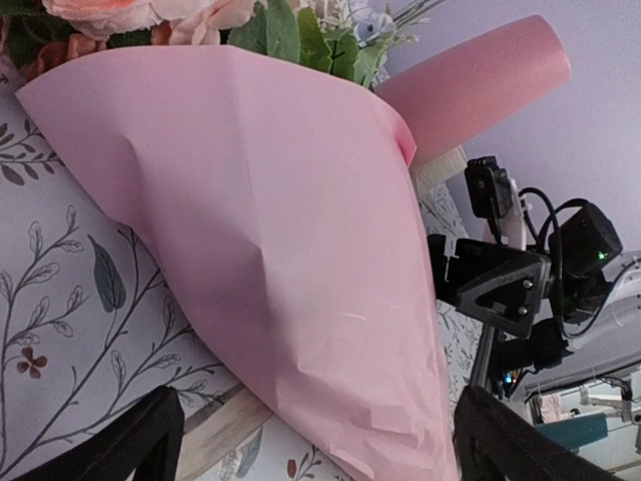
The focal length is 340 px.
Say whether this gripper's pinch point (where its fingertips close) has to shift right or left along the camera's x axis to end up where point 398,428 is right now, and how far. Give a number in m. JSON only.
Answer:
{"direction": "right", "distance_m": 0.044}

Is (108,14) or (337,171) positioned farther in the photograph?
(337,171)

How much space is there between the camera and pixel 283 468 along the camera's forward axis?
0.516ft

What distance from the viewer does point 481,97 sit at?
0.326 metres

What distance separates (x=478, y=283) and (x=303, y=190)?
0.510 feet

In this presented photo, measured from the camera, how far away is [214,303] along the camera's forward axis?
5.00 inches

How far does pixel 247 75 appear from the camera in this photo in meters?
0.113

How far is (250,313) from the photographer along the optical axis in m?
0.124

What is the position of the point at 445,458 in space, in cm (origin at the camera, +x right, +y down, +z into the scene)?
(8.5, 14.8, 18.4)

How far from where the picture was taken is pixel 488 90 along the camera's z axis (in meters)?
0.320

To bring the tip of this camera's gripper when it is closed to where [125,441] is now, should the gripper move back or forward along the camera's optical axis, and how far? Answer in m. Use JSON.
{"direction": "back", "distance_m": 0.032}

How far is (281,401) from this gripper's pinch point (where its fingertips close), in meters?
0.055

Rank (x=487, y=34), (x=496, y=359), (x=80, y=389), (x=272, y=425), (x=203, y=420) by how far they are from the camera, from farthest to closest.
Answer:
1. (x=496, y=359)
2. (x=487, y=34)
3. (x=272, y=425)
4. (x=203, y=420)
5. (x=80, y=389)

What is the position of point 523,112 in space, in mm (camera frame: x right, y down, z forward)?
(463, -278, 639)

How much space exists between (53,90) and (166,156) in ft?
0.172

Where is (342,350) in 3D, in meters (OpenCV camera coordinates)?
(0.011, 0.050, 0.145)

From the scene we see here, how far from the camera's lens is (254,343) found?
0.428ft

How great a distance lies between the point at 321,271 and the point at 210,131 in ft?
0.225

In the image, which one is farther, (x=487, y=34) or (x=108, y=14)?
(x=487, y=34)

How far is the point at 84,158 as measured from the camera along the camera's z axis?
105 mm

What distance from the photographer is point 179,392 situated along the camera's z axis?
0.135m

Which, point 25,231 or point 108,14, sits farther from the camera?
point 25,231

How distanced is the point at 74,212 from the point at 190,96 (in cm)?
7.9

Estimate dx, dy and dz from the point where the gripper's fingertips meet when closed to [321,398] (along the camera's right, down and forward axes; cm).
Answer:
(0.1, 2.2, 5.0)

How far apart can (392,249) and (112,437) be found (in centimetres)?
14.9

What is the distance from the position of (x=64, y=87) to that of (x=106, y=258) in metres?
0.076

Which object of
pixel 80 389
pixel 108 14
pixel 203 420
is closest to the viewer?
pixel 108 14
